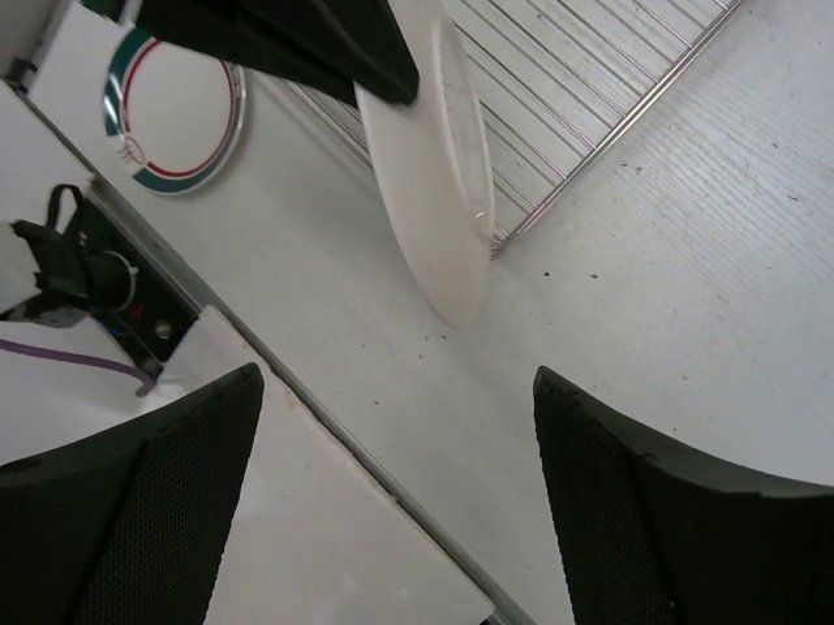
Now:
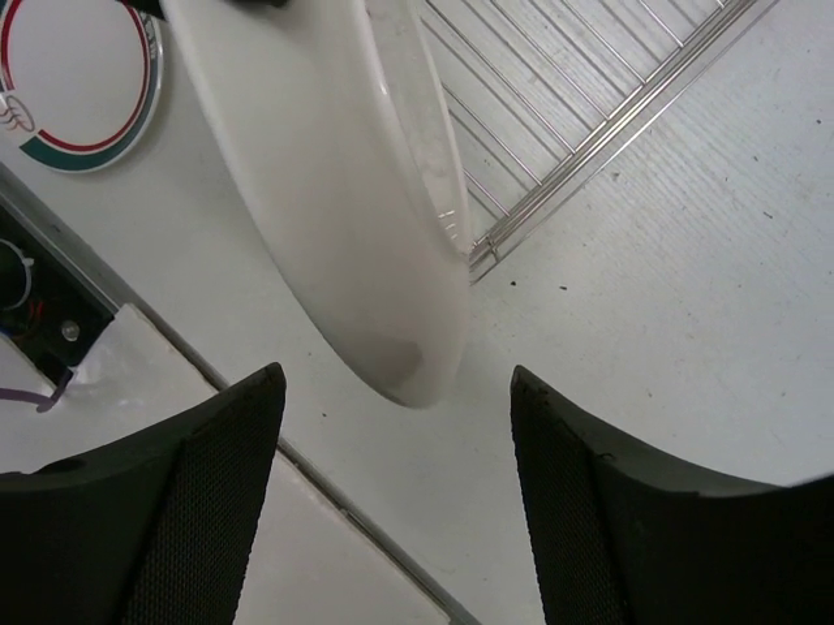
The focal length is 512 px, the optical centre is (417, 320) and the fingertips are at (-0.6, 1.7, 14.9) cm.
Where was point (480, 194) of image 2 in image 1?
[514, 194]
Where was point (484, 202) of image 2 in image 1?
[517, 201]
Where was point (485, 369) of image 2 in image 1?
[523, 355]
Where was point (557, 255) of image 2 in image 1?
[587, 246]
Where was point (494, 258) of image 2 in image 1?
[527, 250]
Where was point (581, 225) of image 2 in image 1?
[608, 217]
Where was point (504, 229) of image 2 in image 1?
[536, 224]
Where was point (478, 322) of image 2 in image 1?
[514, 311]
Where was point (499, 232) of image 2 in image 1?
[531, 227]
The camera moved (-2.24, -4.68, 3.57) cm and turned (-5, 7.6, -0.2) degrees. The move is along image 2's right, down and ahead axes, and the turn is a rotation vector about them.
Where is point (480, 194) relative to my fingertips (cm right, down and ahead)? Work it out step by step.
In image 1: (514, 194)
Lens distortion: small
Corrected for the turn = (514, 194) rotated by (5, -7.6, 0.2) degrees = (447, 148)
Parallax in y = 148 - 194 = -46 px
Pixels from centre = 148 - 320 = -172 px
Depth = (focal length * move down - pixels from centre * move ahead) / parallax = (512 * (-4.68) - (-172) * 3.57) / (-46) = (-2396.16 - (-614.04)) / (-46) = -1782.12 / (-46) = 38.7 cm
Right of the camera = (x - centre x) * depth / focal length = (480 - 417) * 38.7 / 512 = 4.8 cm
Down from the camera = (y - centre y) * depth / focal length = (194 - 320) * 38.7 / 512 = -9.5 cm
Offset = (right, down, depth) - fingertips = (4.8, -9.5, 38.7) - (-0.6, 1.7, 14.9) = (5.4, -11.2, 23.8) cm
Would the fingertips close on that exact spot? no
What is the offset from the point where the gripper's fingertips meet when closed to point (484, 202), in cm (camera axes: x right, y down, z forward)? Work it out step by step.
In image 1: (517, 201)
Lens distortion: small
Corrected for the turn = (517, 201) rotated by (5, -7.6, 0.2) degrees = (450, 155)
Parallax in y = 155 - 202 = -47 px
Pixels from centre = 155 - 320 = -165 px
Depth = (focal length * move down - pixels from centre * move ahead) / parallax = (512 * (-4.68) - (-165) * 3.57) / (-47) = (-2396.16 - (-589.05)) / (-47) = -1807.11 / (-47) = 38.4 cm
Right of the camera = (x - centre x) * depth / focal length = (484 - 417) * 38.4 / 512 = 5.0 cm
Down from the camera = (y - centre y) * depth / focal length = (202 - 320) * 38.4 / 512 = -8.8 cm
Offset = (right, down, depth) - fingertips = (5.0, -8.8, 38.4) - (-0.6, 1.7, 14.9) = (5.6, -10.5, 23.5) cm
Would the fingertips close on that exact spot? no
